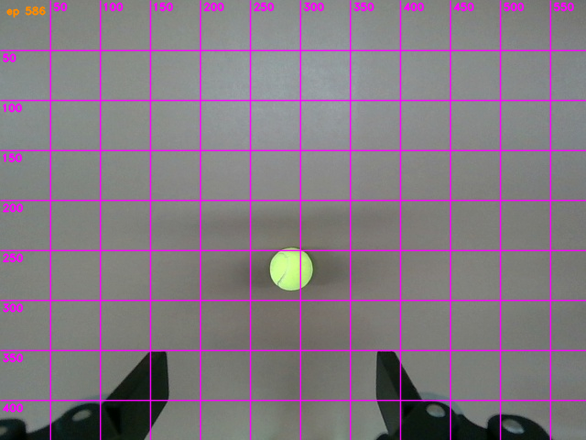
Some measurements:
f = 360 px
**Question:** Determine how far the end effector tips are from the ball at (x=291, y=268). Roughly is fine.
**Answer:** 345 millimetres

